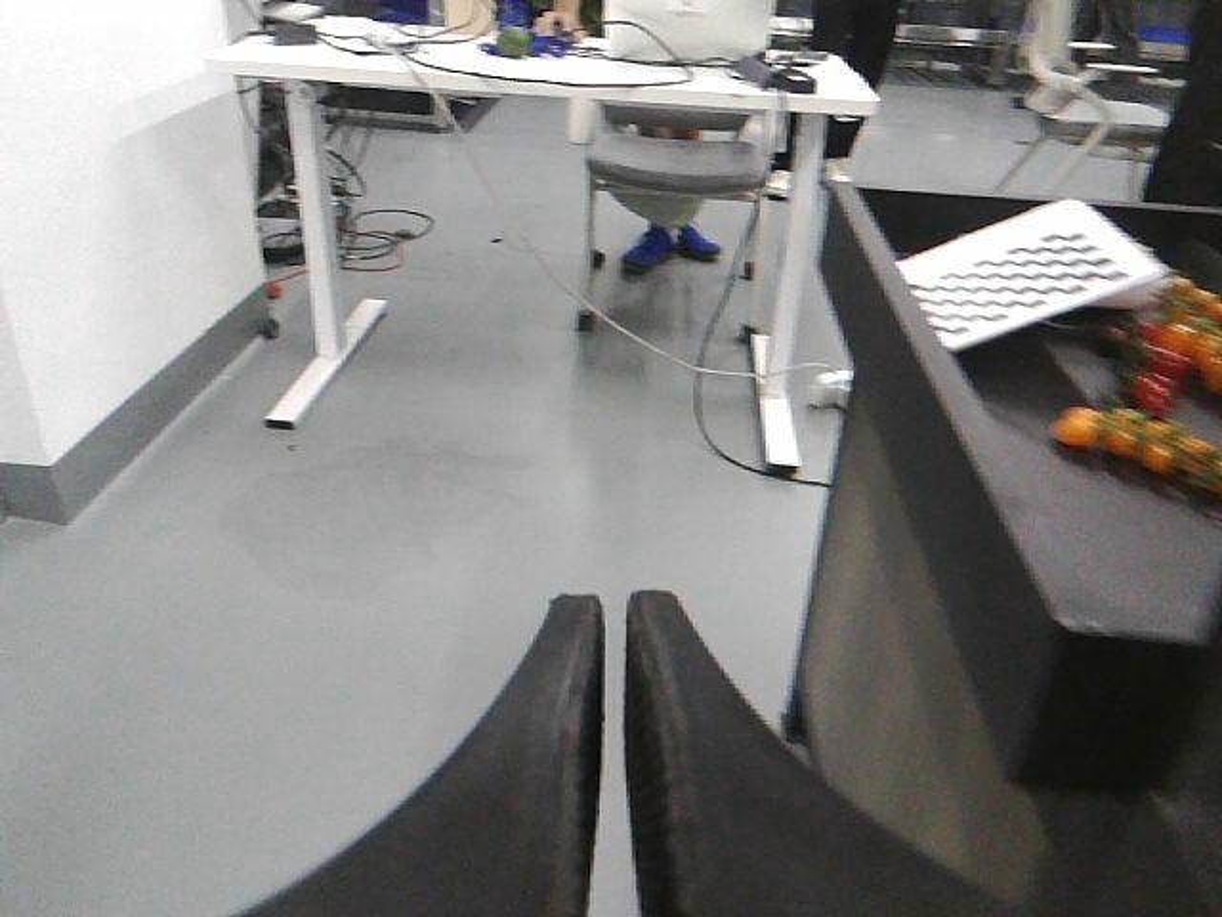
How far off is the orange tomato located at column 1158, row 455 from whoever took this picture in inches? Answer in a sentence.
It's roughly 26.4 inches from the lens.

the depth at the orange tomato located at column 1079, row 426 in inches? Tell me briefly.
About 27.5 inches from the camera.

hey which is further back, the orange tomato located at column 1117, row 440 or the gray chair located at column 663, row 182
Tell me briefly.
the gray chair

